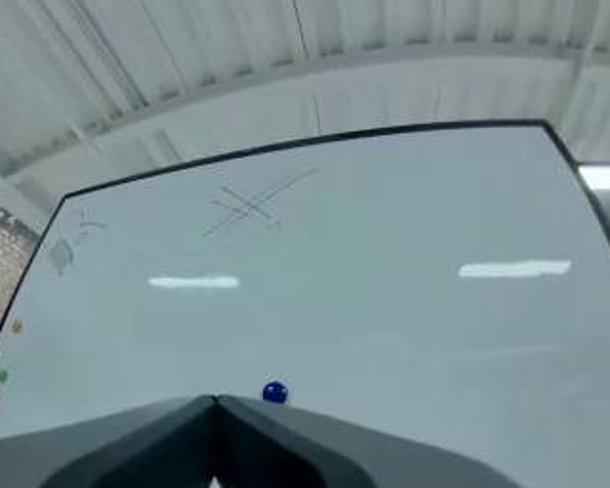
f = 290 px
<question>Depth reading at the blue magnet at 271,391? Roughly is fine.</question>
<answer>31 cm</answer>
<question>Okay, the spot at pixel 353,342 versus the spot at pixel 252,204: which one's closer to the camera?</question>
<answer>the spot at pixel 353,342</answer>
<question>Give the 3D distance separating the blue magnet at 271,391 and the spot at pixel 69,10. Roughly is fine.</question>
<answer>196 cm</answer>
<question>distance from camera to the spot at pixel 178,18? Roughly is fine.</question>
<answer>117 cm</answer>
